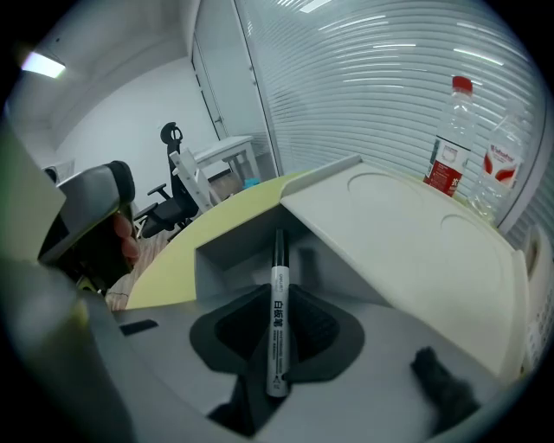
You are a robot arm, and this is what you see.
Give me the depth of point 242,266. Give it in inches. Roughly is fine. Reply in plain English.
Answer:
Around 6 in.
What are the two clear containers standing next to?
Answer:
The window blinds
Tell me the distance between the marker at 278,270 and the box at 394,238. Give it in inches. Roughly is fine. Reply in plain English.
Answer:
approx 4 in
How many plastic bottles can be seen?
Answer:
There are two plastic bottles.
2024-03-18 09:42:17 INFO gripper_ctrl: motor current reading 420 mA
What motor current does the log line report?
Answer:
420 mA
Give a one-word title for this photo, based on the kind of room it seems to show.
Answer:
Office
